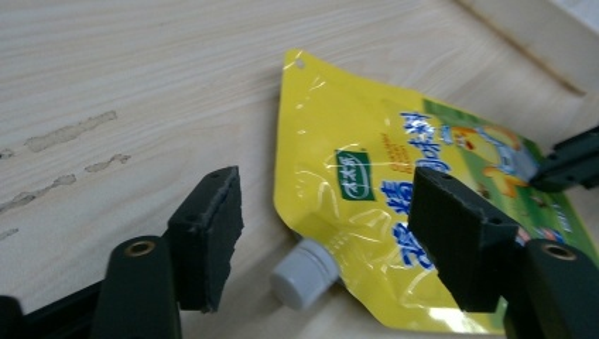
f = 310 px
1. Guess how far point (499, 230) is from the lens. Round it. Answer in a sentence.
The distance from the camera to point (499, 230) is 7 cm.
2. What depth does the camera see the yellow pouch at (396, 205) at? Round it. Answer in a sentence.
The camera sees the yellow pouch at (396, 205) at a depth of 16 cm.
3. Between point (492, 238) and point (290, 291), which is nearer the lens? Answer in a sentence.
Of the two, point (290, 291) and point (492, 238), the one nearest the camera is point (492, 238).
4. Does the camera see point (57, 191) at a greater distance than point (468, 266)? Return a boolean.
true
5. How far off is the yellow pouch at (396, 205) from point (546, 23)? Round it. Answer in a sentence.
As the crow flies, point (546, 23) to the yellow pouch at (396, 205) is 29 cm.
6. How far away from the viewer does point (546, 23) sit? Round it. Answer in a sentence.
The estimated depth of point (546, 23) from the camera is 30 cm.
